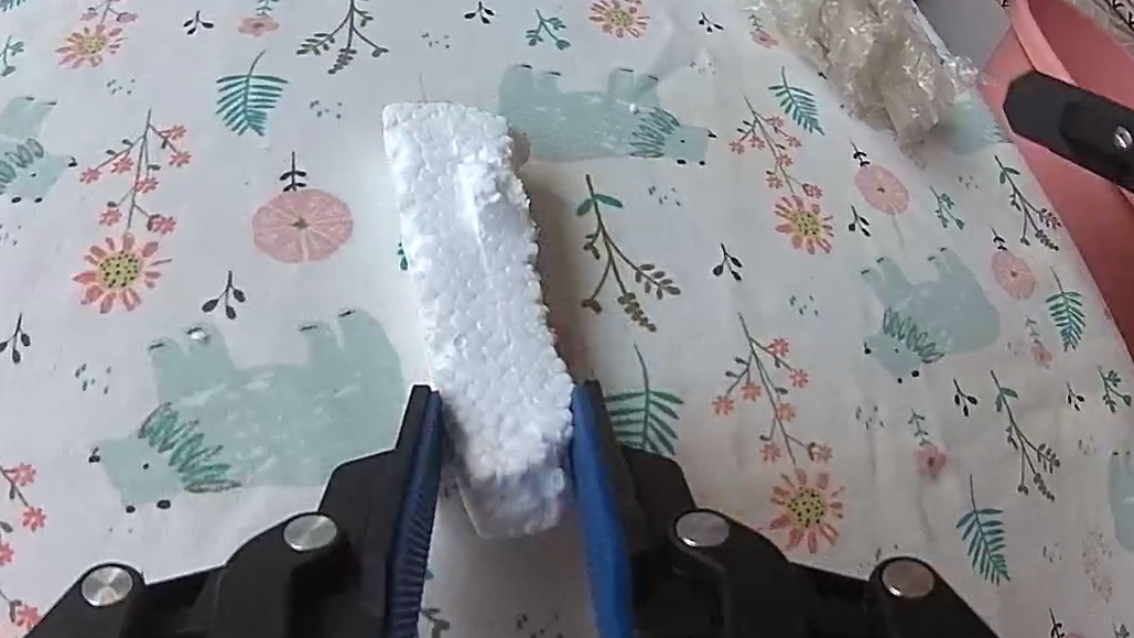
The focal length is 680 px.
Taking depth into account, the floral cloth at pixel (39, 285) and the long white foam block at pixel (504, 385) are one hundred eight millimetres apart.
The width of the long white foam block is twenty-five millimetres.
